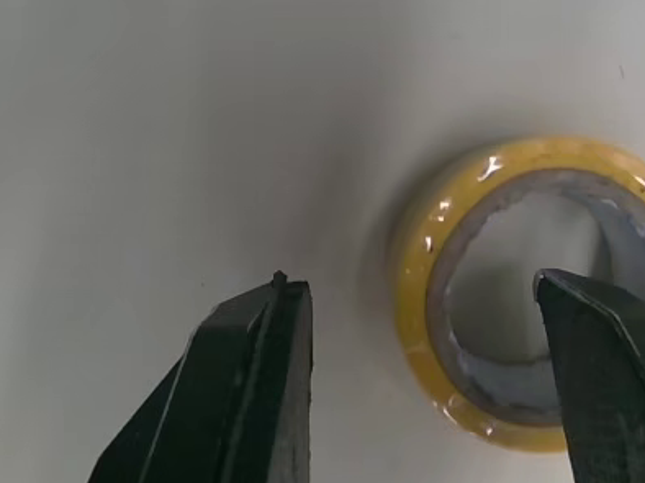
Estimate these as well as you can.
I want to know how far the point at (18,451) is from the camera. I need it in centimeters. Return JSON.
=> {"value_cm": 10.9}
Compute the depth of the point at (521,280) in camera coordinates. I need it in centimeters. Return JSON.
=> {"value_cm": 10.3}
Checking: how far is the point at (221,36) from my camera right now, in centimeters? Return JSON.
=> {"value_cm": 9.9}
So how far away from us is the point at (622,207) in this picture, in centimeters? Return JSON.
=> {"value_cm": 9.4}
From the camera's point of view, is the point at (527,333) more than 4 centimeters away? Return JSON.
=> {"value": true}
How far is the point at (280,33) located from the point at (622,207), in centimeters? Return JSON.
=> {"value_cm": 5.9}
